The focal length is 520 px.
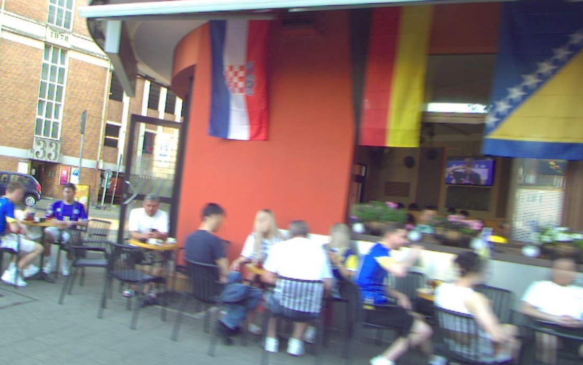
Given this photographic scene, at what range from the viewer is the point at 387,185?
16017 mm

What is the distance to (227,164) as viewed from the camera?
6960 millimetres

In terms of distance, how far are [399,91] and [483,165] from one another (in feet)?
29.9

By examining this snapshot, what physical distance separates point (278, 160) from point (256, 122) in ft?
1.77

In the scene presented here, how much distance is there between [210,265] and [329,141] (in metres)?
2.46

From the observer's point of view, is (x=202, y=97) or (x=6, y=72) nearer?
(x=202, y=97)

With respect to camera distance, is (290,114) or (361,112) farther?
(290,114)

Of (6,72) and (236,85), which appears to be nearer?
(236,85)

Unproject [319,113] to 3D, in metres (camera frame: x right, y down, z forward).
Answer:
(0.32, -0.80, 6.46)

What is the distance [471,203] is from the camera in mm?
14204

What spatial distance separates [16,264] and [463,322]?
5.15m

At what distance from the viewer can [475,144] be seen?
14.4 metres

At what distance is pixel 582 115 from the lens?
17.5 feet

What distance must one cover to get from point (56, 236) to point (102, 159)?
961 inches

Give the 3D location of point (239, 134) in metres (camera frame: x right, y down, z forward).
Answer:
(-0.69, -0.61, 6.85)

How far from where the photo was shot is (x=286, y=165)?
6.54 meters

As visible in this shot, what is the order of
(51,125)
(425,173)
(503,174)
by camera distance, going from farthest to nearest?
(51,125), (425,173), (503,174)

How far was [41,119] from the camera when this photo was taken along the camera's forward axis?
2729 centimetres

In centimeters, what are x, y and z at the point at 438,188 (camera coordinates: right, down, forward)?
(394, 16, 1492)

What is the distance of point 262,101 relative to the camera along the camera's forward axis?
6.52m

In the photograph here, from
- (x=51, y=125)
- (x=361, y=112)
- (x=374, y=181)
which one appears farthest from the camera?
(x=51, y=125)

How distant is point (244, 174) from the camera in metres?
6.76

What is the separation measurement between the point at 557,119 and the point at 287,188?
2.85m
